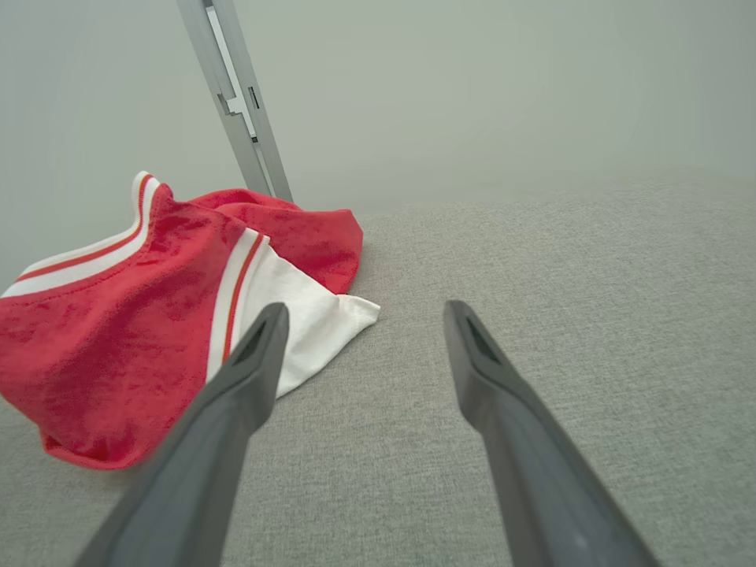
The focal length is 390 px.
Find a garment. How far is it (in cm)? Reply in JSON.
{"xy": [111, 329], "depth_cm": 18.4}
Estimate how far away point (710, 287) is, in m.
0.24
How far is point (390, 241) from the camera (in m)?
0.37
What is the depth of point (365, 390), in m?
0.23
